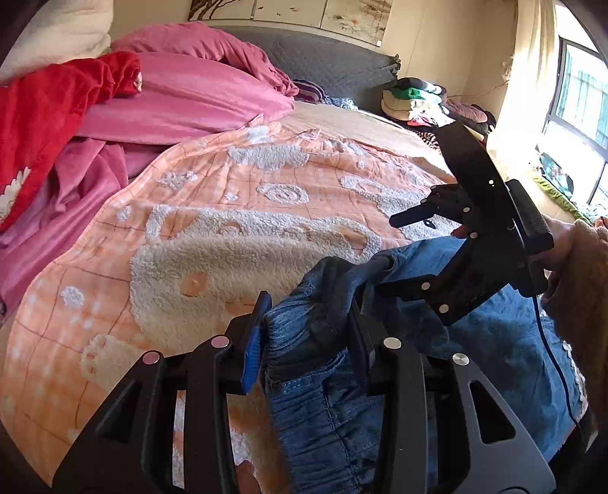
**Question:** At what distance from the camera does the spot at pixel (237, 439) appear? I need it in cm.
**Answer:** 9.8cm

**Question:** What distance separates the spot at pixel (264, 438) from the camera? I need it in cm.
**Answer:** 10.4cm

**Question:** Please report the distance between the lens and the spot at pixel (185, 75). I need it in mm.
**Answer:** 330mm

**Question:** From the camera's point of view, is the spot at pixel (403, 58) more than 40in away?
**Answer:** yes

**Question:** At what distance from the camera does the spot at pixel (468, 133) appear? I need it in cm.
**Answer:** 11.3cm

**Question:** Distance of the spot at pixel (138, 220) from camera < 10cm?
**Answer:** no

